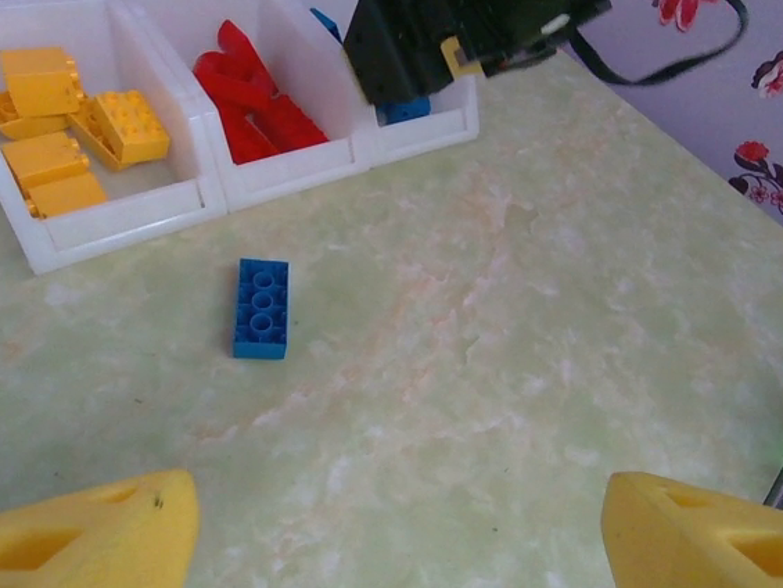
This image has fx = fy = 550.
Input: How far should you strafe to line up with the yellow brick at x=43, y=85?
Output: left by 242 mm
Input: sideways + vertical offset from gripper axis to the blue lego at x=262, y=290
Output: left by 90 mm, down by 97 mm
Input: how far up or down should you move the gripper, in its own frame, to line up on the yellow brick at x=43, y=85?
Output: up by 18 mm
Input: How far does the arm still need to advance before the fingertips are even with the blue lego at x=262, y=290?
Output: 237 mm
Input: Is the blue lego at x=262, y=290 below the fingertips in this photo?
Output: no
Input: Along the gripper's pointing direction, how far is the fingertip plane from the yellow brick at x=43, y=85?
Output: 311 mm
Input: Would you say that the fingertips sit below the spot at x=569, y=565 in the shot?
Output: no
